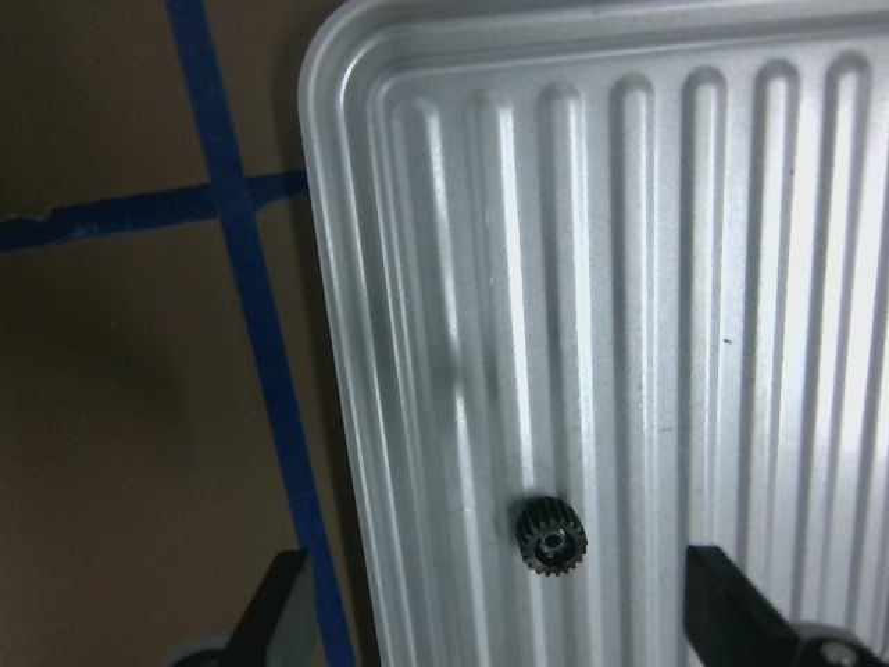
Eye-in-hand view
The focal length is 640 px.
**Question:** To have my jaws aim straight at the ribbed metal tray at (603, 225), which way in my camera view: up or down?
**Answer:** up

**Question:** By how much, and which way, is the small black toothed bearing gear at (550, 535) off to the side of the gripper? Answer in centimeters.
**Answer:** right by 2.1

**Question:** You're trying to reach the ribbed metal tray at (603, 225). Move left or right?
**Answer:** right

**Question:** how far do I still have to push forward to be even with the small black toothed bearing gear at (550, 535)
Answer in centimeters.
**Answer:** 4.5

**Question:** would 2 cm of forward travel leave the gripper short of the ribbed metal tray at (603, 225)
**Answer:** Yes.

